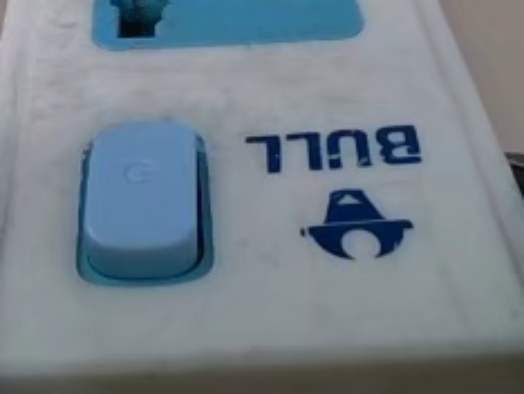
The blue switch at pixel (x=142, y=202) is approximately 1.1 cm in width.
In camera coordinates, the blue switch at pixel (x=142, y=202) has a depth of 7.8 cm.
